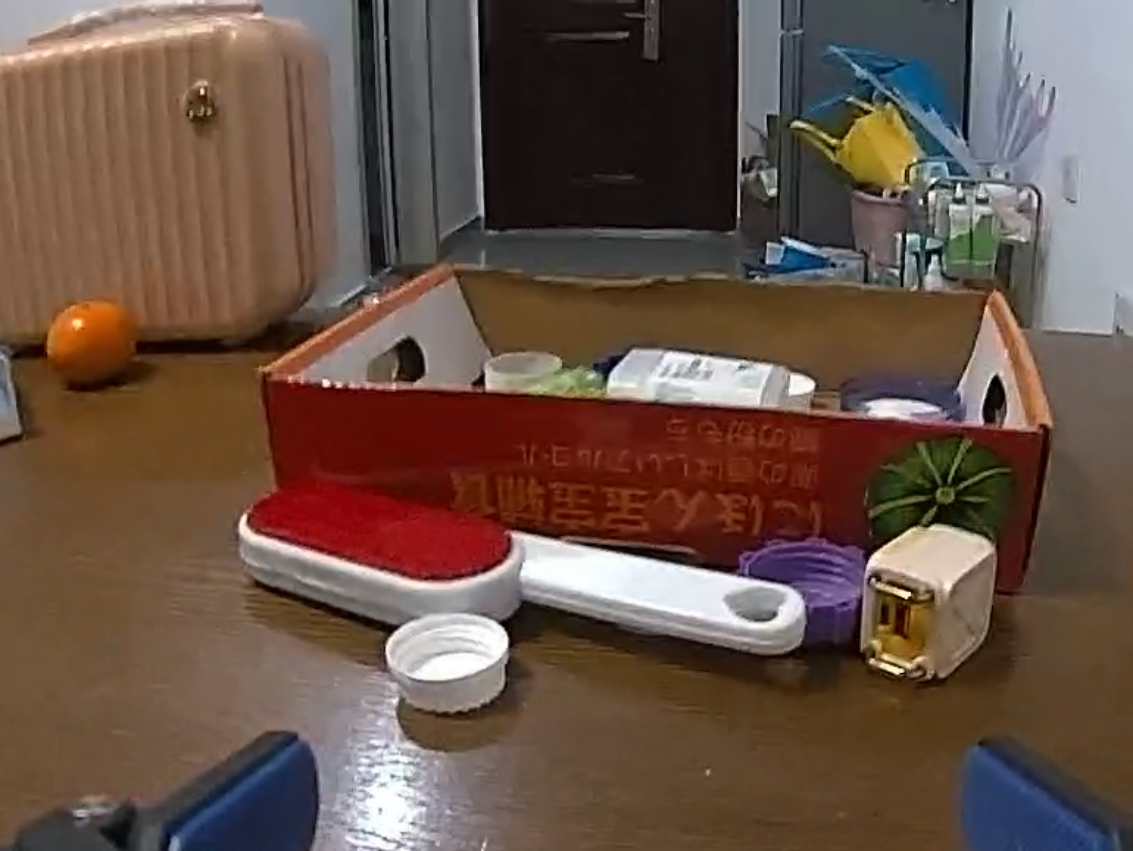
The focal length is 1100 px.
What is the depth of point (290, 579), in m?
0.414
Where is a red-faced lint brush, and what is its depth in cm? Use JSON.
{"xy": [383, 554], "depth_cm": 39.9}
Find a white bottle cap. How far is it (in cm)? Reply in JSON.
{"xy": [448, 663], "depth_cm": 35.8}
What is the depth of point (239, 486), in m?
0.529
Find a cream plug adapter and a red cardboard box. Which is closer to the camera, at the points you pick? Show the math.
Cream plug adapter: at (929, 619), depth: about 36.0 cm
Red cardboard box: at (640, 483), depth: about 43.6 cm
Comparison: 36.0 < 43.6
Closer to the camera: cream plug adapter
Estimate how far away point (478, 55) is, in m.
4.801
